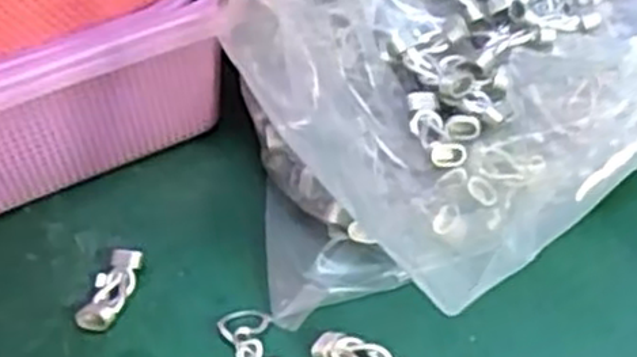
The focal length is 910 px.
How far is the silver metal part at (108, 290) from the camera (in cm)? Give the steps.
Edge pixels: (133, 249), (88, 332)
Actual span ≈ 4.4 cm
Apparent span = √((133 − 88)² + (332 − 249)²) = 94 px
Depth = focal length × actual span ÷ apparent span = 910 × 4.4 ÷ 94 = 42.6 cm
